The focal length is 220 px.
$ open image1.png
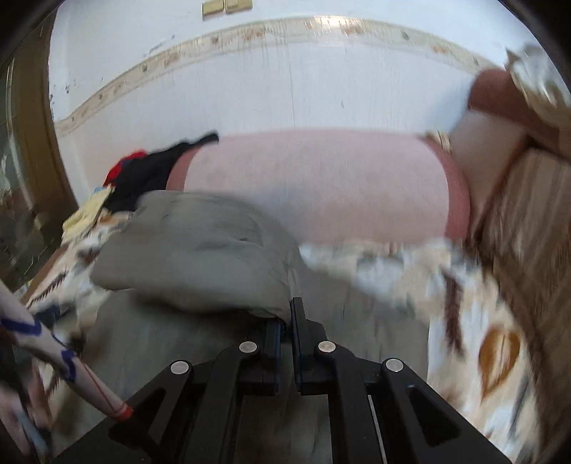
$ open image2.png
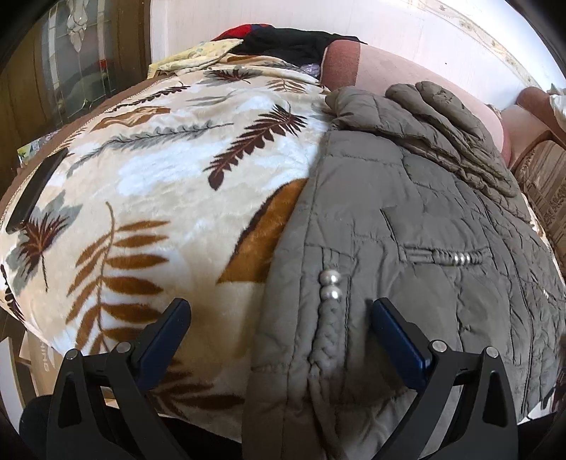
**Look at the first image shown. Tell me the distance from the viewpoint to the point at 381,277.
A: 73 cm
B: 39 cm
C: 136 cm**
B

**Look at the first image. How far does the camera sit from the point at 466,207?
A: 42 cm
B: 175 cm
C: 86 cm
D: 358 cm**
A

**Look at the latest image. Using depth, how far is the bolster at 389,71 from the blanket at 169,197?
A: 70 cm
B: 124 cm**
A

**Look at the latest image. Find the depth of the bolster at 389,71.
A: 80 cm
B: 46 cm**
B

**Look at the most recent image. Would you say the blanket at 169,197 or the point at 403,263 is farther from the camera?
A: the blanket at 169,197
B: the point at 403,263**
A

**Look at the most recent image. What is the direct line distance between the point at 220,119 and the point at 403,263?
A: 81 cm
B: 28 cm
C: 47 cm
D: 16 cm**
B

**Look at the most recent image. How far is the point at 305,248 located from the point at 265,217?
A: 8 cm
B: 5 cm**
B

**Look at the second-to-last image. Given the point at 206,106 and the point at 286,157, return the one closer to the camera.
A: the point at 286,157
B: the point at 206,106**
A

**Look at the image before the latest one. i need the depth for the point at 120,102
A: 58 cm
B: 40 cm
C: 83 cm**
A

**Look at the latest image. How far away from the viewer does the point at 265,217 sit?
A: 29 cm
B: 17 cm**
B

